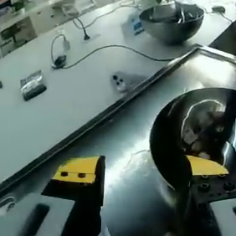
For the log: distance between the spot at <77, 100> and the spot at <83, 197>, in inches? 19.8 in
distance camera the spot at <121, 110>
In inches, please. 16.6 in
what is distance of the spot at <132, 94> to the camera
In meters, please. 0.437 m
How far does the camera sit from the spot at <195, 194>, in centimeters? 7.2 cm
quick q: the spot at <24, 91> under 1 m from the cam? yes
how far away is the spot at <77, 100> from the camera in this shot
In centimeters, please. 55.5 cm
